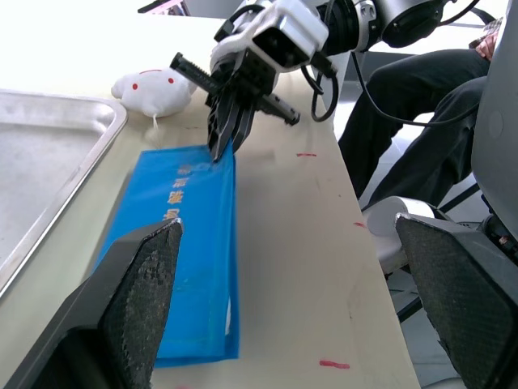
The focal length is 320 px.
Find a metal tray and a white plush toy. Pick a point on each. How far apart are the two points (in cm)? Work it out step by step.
Metal tray: at (54, 137), depth ≈ 30.9 cm
White plush toy: at (157, 93), depth ≈ 31.7 cm
Difference across the image ≈ 10.9 cm
Depth difference = 31.7 - 30.9 = 0.8 cm
Total distance = √(difference across the image² + depth difference²) = √(10.9² + 0.8²) = 10.9 cm
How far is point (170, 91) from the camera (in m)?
0.321
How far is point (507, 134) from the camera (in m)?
0.275
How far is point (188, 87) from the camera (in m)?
0.336
